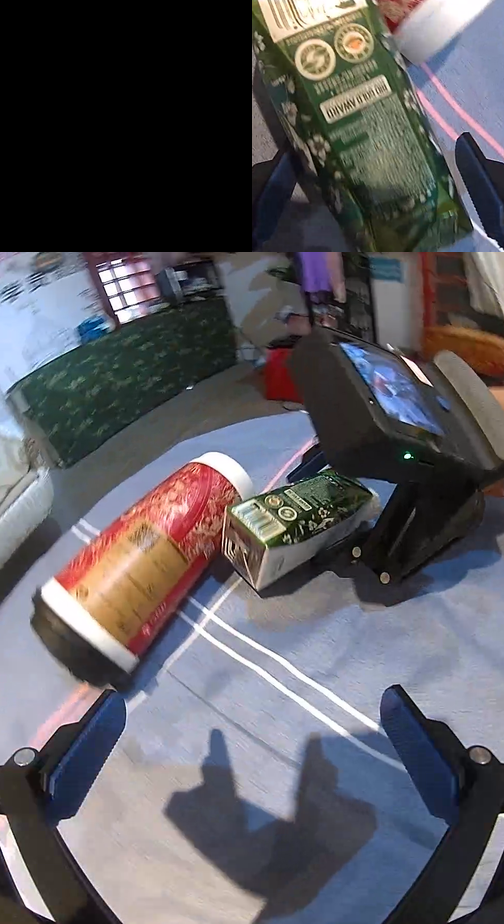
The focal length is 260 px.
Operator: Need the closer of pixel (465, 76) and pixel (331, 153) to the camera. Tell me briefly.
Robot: Closer: pixel (331, 153)
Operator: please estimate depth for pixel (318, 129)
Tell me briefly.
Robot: Approximately 0.089 metres.
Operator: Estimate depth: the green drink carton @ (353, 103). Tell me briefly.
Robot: Around 0.090 metres.
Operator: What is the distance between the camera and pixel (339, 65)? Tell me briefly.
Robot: Its depth is about 0.087 metres.
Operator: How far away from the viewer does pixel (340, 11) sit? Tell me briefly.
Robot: The depth is 0.086 metres.
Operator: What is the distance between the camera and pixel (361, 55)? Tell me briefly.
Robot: The depth is 0.089 metres.
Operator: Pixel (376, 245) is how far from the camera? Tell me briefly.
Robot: About 0.104 metres.
